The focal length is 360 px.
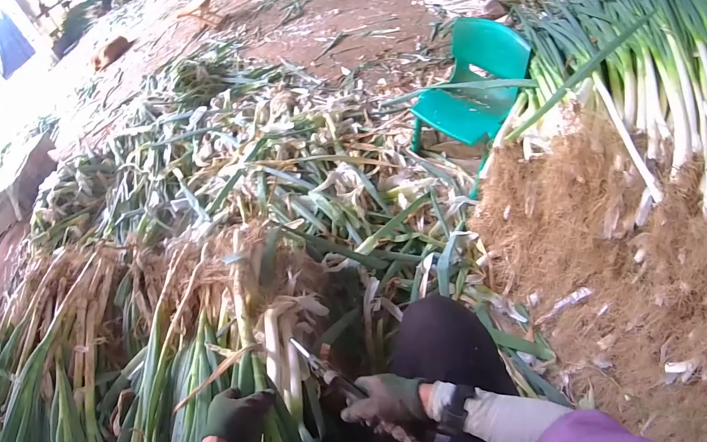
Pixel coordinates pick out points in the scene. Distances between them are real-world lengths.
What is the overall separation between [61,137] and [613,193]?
11.400 ft

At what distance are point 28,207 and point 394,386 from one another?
2.535m

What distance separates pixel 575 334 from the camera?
2.407ft

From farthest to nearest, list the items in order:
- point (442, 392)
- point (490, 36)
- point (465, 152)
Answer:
point (465, 152), point (490, 36), point (442, 392)

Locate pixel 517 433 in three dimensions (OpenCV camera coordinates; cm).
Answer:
(21.5, 25.6, 36.4)

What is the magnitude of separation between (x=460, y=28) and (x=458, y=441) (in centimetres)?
114.4

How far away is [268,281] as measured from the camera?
82.8cm

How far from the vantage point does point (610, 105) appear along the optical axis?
1.842ft

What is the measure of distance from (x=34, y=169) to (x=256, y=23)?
1.994 metres

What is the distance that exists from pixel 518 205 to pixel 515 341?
0.361 metres

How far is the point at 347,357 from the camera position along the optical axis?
84.3 cm

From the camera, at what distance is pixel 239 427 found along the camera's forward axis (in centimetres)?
41.7

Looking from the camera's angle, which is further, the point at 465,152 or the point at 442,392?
the point at 465,152

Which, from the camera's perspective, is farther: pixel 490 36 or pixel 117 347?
pixel 490 36

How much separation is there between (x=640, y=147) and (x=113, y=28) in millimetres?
5663

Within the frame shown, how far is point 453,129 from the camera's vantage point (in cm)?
105.1

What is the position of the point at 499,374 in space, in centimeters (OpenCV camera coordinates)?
(23.8, 23.6, 50.6)

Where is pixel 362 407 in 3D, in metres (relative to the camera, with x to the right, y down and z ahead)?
(0.016, 0.244, 0.433)

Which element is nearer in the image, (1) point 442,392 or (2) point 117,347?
(1) point 442,392

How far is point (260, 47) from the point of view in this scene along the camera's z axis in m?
2.142

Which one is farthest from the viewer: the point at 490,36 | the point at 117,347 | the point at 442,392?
the point at 490,36

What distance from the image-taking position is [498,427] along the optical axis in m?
0.375

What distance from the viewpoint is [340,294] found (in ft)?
3.426
